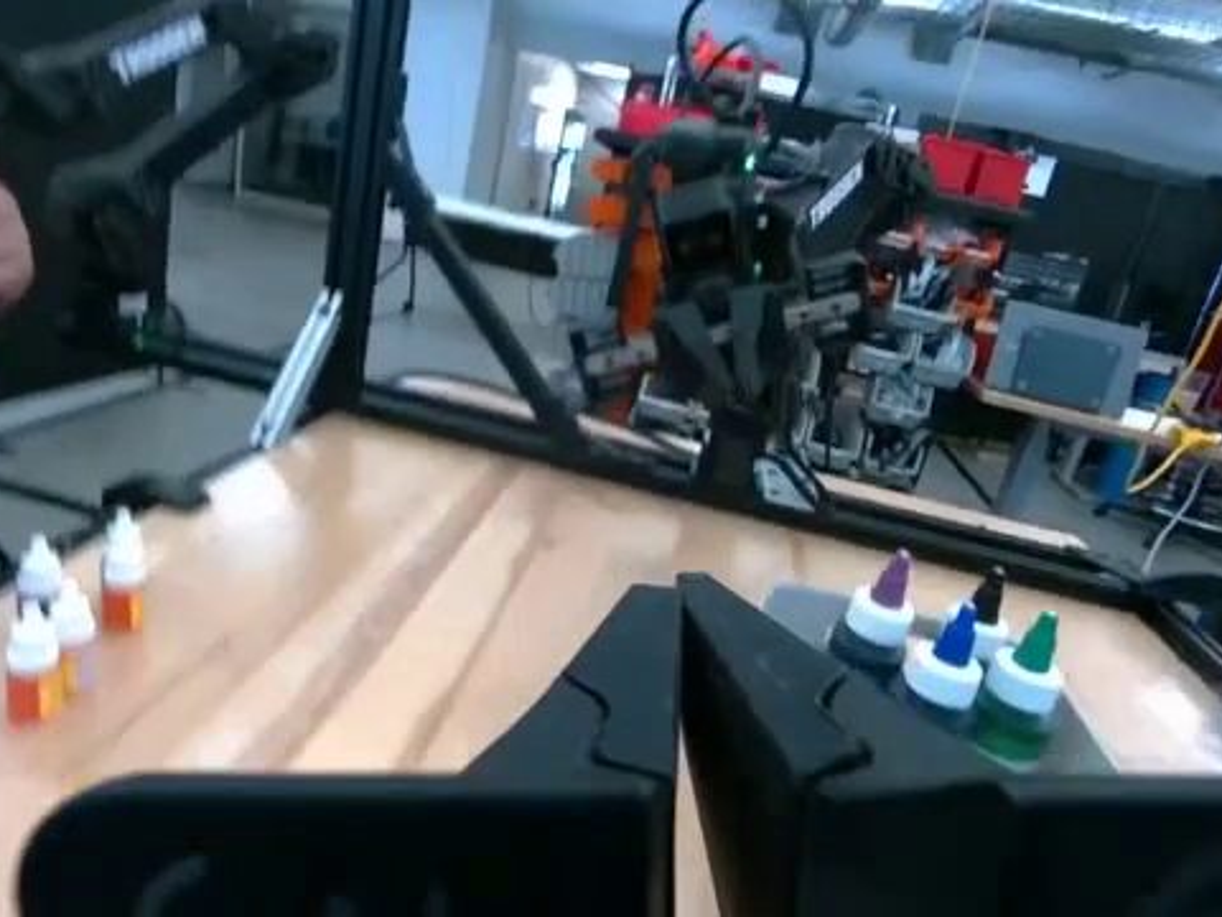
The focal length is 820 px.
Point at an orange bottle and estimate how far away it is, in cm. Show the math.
Pixel: (34, 645)
Opposite edges: (34, 602), (34, 722)
Apparent span = 722 - 602 = 120 px
Real span ~ 4.9 cm
Depth = focal length * real span / apparent span = 820 * 4.9 / 120 = 33.5 cm
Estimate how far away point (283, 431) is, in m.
0.660
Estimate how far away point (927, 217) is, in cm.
209.3
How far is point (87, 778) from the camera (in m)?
0.309
